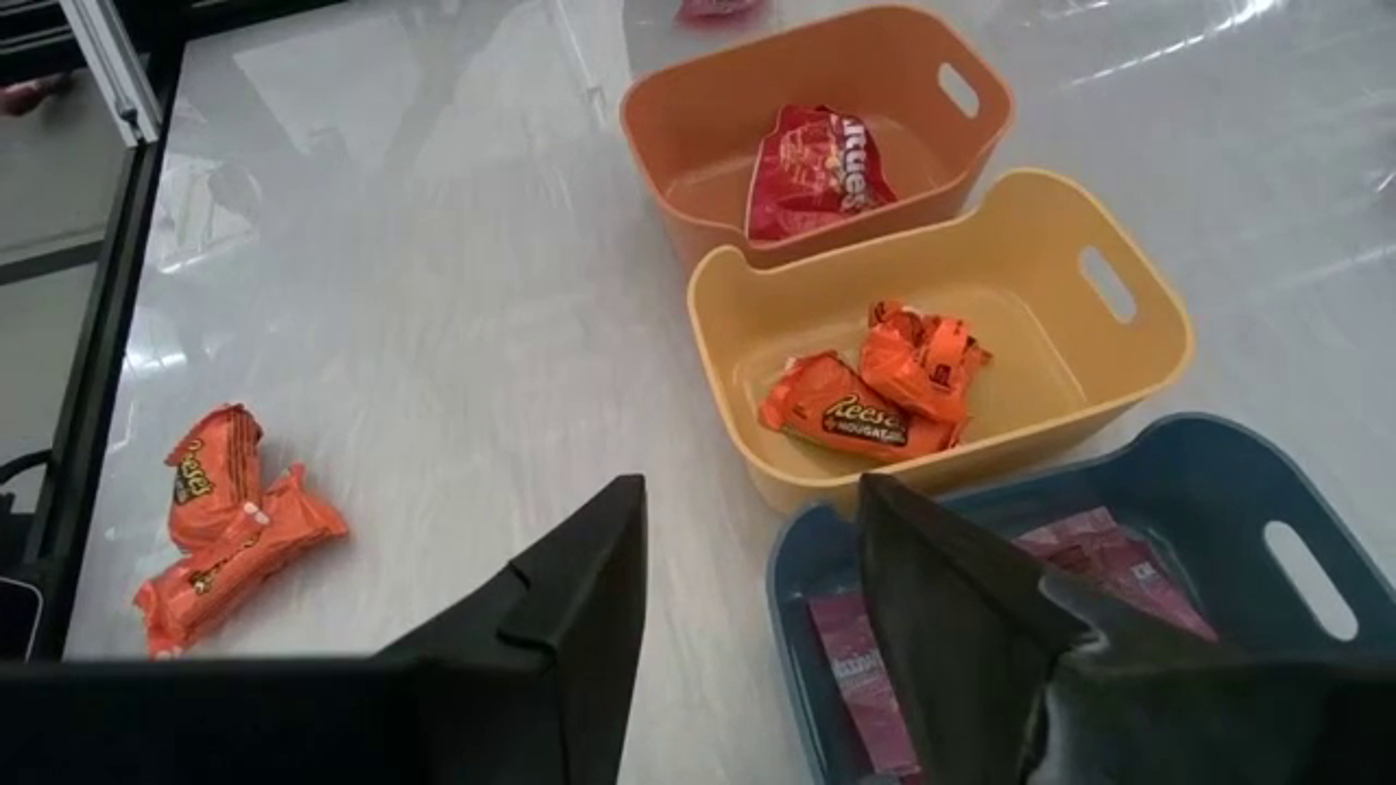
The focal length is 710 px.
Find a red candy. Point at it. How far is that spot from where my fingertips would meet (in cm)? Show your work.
Where the fingertips would meet: pixel (764, 513), depth: about 10.9 cm
Red candy: pixel (808, 162), depth: about 33.0 cm
Forward = object depth - fingertip depth = 33.0 - 10.9 = 22.1 cm
Right of the fingertips: about 4.2 cm
Down from the fingertips: about -12.5 cm
Distance = sqrt(forward^2 + right^2 + down^2) = sqrt(22.1^2 + 4.2^2 + (-12.5)^2) = 25.7 cm
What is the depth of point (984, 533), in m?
0.084
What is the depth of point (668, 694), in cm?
24.1
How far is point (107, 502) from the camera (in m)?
0.303
